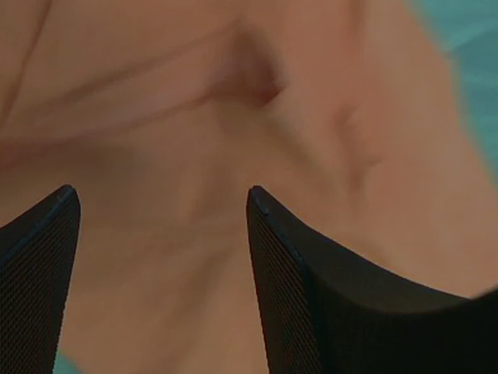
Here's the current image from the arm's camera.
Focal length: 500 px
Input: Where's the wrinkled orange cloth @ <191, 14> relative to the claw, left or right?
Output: right
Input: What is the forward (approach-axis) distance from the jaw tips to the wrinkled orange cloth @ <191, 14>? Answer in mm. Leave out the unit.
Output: 94
